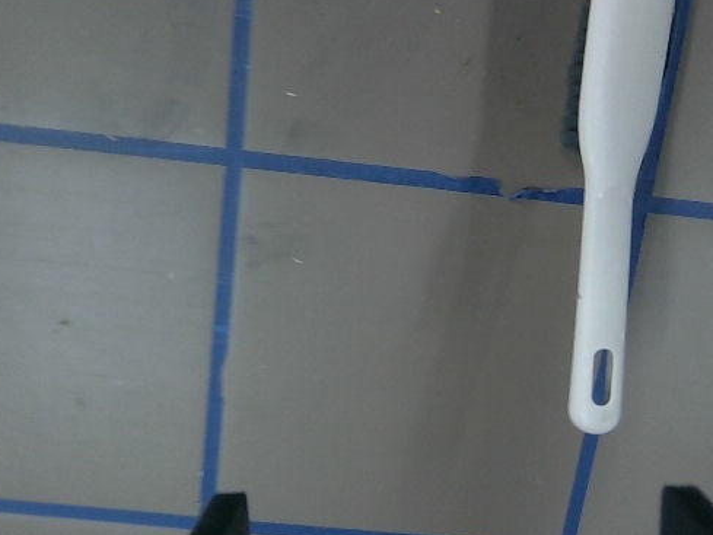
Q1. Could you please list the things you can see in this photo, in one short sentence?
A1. A white handle with dark bristles beside it, a grey surface marked with blue lines, and dark gripper tips at the bottom edge are in view.

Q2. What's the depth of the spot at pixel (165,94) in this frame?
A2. 379 millimeters.

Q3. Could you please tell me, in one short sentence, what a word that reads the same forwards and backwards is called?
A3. Such a word is called a palindrome.

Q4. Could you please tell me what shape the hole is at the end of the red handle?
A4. The handle is actually white rather than red, and the hole at its end is an elongated oval.

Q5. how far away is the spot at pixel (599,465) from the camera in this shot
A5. 429 millimeters.

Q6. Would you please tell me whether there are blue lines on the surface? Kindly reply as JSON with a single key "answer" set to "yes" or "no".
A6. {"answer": "yes"}

